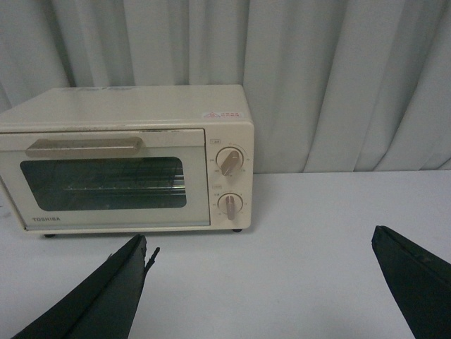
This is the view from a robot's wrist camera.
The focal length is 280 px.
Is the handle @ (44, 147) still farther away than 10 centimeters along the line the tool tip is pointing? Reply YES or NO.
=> YES
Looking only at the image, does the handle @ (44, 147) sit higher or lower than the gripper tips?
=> Higher
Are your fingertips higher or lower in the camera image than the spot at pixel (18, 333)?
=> Higher
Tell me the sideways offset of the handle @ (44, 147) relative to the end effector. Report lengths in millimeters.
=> Left: 228 millimeters
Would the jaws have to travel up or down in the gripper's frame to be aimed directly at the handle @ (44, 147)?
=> Down
